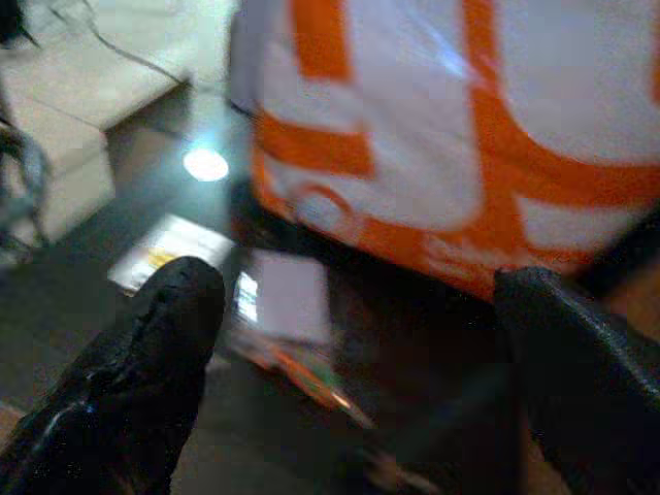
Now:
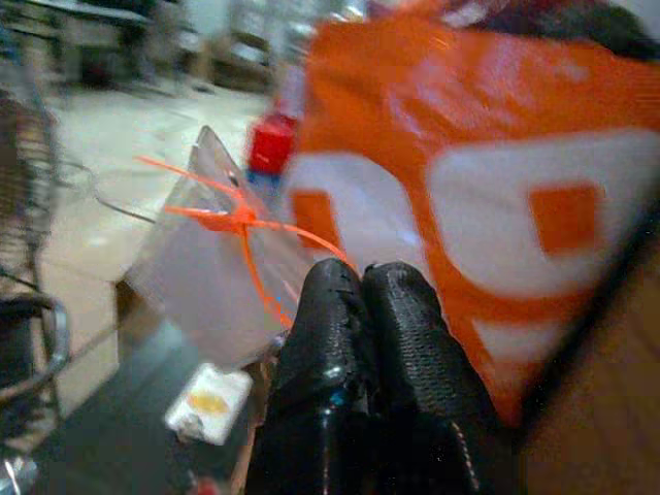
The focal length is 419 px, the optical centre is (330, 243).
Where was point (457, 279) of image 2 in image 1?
[508, 133]
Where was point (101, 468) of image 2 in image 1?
[31, 322]
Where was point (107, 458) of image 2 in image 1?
[40, 311]
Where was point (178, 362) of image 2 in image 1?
[142, 212]
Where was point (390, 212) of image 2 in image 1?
[428, 21]
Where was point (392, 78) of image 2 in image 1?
out of view
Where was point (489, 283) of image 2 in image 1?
[554, 141]
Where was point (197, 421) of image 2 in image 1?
hidden
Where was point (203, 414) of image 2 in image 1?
hidden
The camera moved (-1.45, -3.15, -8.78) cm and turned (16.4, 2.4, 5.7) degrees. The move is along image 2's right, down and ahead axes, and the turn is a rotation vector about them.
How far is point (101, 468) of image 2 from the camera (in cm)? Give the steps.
Match in image 1: (31, 322)
Lens distortion: small
With the camera's turn undone = (31, 322) rotated by (-16.4, -2.4, -5.7) degrees = (-17, 499)
Parallax in x = -17 - 101 = -118 px
Pixels from centre = -17 - 330 = -347 px
Depth = (focal length × move right - pixels from centre × move ahead) / parallax = (419 × (-1.45) - (-347) × (-8.78)) / (-118) = (-607.55 - 3046.66) / (-118) = -3654.21 / (-118) = 31.0 cm
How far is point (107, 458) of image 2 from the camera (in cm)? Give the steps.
Match in image 1: (40, 311)
Lens distortion: small
With the camera's turn undone = (40, 311) rotated by (-16.4, -2.4, -5.7) degrees = (-5, 484)
Parallax in x = -5 - 107 = -112 px
Pixels from centre = -5 - 330 = -335 px
Depth = (focal length × move right - pixels from centre × move ahead) / parallax = (419 × (-1.45) - (-335) × (-8.78)) / (-112) = (-607.55 - 2941.3) / (-112) = -3548.85 / (-112) = 31.7 cm
